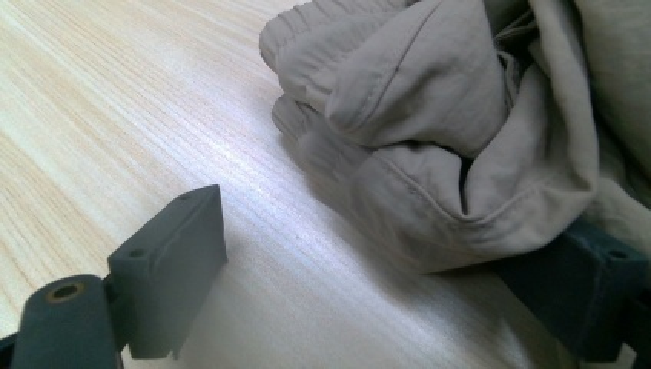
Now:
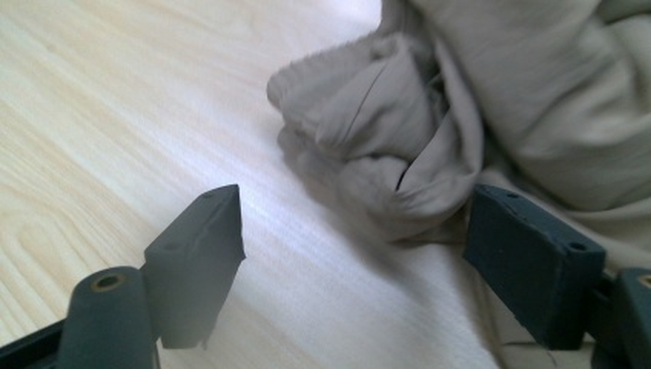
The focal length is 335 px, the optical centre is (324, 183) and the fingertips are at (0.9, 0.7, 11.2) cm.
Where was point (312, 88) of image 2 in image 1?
[323, 39]
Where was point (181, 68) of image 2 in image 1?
[156, 17]
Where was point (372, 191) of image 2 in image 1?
[413, 203]
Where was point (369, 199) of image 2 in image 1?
[407, 214]
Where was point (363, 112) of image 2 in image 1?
[403, 73]
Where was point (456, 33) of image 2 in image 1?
out of view
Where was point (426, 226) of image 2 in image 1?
[489, 259]
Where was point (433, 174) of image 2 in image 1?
[515, 184]
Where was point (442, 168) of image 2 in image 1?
[527, 173]
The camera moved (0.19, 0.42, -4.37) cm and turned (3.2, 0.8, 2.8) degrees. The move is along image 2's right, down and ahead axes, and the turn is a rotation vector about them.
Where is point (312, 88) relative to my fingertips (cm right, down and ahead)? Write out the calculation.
In image 1: (323, 39)
Lens distortion: small
With the camera's turn undone = (323, 39) rotated by (-3.2, -0.8, -2.8) degrees = (312, 61)
Disparity in y = 61 − 88 = -27 px
Pixels from centre = 61 − 183 = -122 px
Depth = (focal length × move down − pixels from centre × move ahead) / disparity = (335 × 0.42 − (-122) × (-4.37)) / (-27) = (140.7 − 533.14) / (-27) = -392.44 / (-27) = 14.5 cm
Right of the camera = (x − centre x) × depth / focal length = (312 − 324) × 14.5 / 335 = -0.5 cm
Down from the camera = (y − centre y) × depth / focal length = (88 − 183) × 14.5 / 335 = -4.1 cm
From the fingertips = (right, down, depth) − fingertips = (-0.5, -4.1, 14.5) − (0.9, 0.7, 11.2) = (-1.4, -4.8, 3.3) cm
Is that point where the fingertips would close? no
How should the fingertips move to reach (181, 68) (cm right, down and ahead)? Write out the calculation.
In image 1: (156, 17)
Lens distortion: small
With the camera's turn undone = (156, 17) rotated by (-3.2, -0.8, -2.8) degrees = (147, 47)
Disparity in x = 147 − 181 = -34 px
Pixels from centre = 147 − 324 = -177 px
Depth = (focal length × move right − pixels from centre × move ahead) / disparity = (335 × 0.19 − (-177) × (-4.37)) / (-34) = (63.65 − 773.49) / (-34) = -709.84 / (-34) = 20.9 cm
Right of the camera = (x − centre x) × depth / focal length = (181 − 324) × 20.9 / 335 = -8.9 cm
Down from the camera = (y − centre y) × depth / focal length = (68 − 183) × 20.9 / 335 = -7.2 cm
From the fingertips = (right, down, depth) − fingertips = (-8.9, -7.2, 20.9) − (0.9, 0.7, 11.2) = (-9.8, -7.9, 9.7) cm
Is that point where the fingertips would close? no
